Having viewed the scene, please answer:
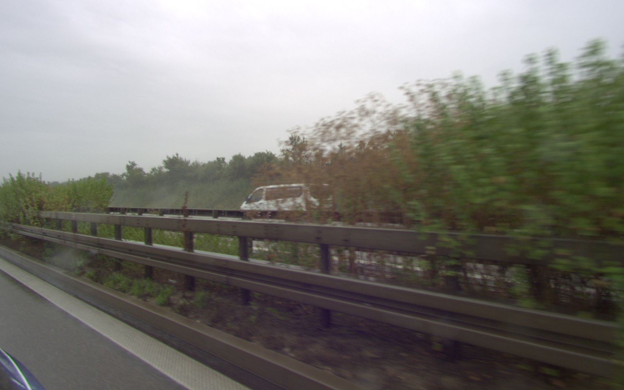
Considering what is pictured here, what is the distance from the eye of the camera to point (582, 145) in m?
2.04

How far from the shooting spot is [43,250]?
9.84 meters

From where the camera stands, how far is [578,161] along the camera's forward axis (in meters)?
2.12

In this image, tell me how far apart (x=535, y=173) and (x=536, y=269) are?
0.60 meters

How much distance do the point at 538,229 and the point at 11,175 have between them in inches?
566

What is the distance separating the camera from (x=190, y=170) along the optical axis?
170 feet

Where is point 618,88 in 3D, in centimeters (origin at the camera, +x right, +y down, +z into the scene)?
(166, -56, 198)

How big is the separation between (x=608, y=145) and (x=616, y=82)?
36 centimetres

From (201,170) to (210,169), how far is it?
142cm

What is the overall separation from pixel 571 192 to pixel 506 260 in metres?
0.56

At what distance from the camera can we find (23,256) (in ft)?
29.8

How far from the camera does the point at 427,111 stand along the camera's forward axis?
145 inches

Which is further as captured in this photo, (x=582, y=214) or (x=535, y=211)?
(x=535, y=211)

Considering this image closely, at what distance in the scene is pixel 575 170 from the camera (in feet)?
6.33

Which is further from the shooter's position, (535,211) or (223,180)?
(223,180)

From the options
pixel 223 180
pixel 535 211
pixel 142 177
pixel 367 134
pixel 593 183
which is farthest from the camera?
pixel 142 177

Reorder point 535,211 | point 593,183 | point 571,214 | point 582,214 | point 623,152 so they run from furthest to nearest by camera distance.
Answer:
point 535,211 → point 582,214 → point 571,214 → point 593,183 → point 623,152

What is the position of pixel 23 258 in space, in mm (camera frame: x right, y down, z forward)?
(-7028, 1497, 8685)

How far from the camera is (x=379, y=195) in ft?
15.2

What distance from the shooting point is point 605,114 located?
195cm

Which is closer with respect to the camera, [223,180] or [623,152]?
[623,152]

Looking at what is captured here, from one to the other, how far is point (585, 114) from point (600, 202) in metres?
0.52

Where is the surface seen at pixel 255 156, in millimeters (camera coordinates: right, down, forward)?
(-6793, -4425, 43099)
